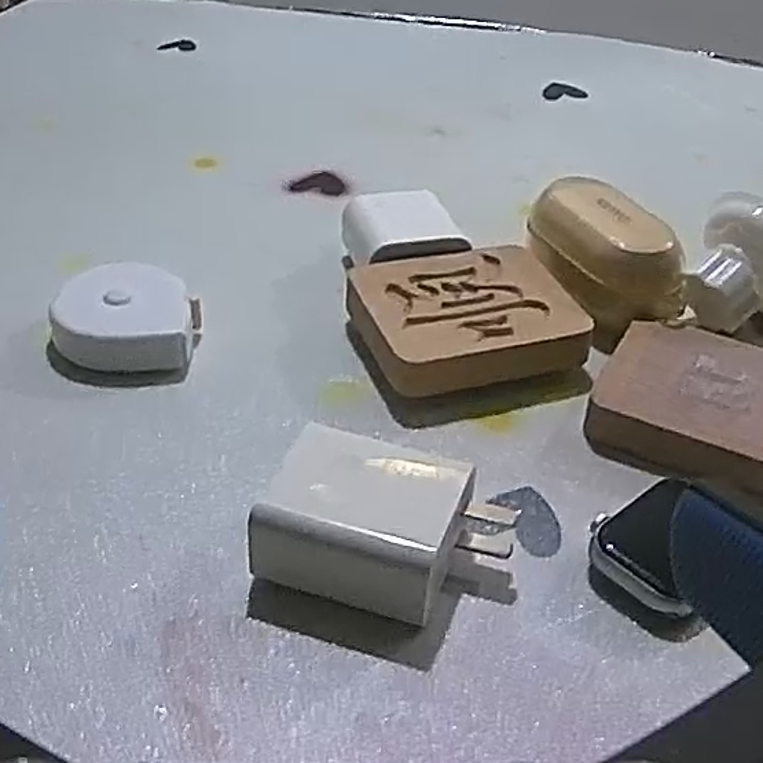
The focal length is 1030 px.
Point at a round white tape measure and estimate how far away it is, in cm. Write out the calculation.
Position in the image: (118, 319)
Edges: (48, 323), (201, 323)
Apparent size = 201 - 48 = 153 px
True size ≈ 5.4 cm
Distance from the camera = focal length * true size / apparent size = 1030 * 5.4 / 153 = 36.4 cm
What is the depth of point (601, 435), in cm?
32.3
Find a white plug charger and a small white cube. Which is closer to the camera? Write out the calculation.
White plug charger: pixel (360, 524), depth ≈ 25.4 cm
Small white cube: pixel (402, 226), depth ≈ 39.9 cm
Compare the depths: 25.4 < 39.9
Closer: white plug charger
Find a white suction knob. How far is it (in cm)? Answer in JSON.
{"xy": [748, 267], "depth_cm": 36.7}
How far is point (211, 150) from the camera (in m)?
0.52
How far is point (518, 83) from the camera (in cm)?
61.6
